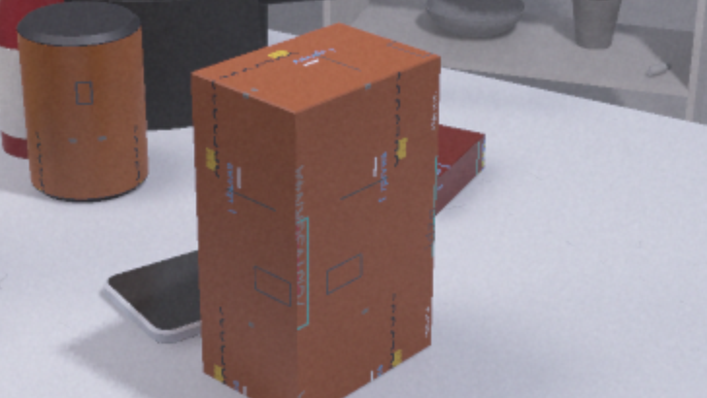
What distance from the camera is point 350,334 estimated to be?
0.720 metres

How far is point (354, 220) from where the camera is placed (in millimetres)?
694

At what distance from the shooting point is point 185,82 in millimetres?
1016

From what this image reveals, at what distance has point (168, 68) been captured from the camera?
3.306ft

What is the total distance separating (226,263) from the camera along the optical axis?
709 millimetres

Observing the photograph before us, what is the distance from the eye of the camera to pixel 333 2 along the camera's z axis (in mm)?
2289

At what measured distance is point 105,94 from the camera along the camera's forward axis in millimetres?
895

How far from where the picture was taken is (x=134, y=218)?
2.978 feet
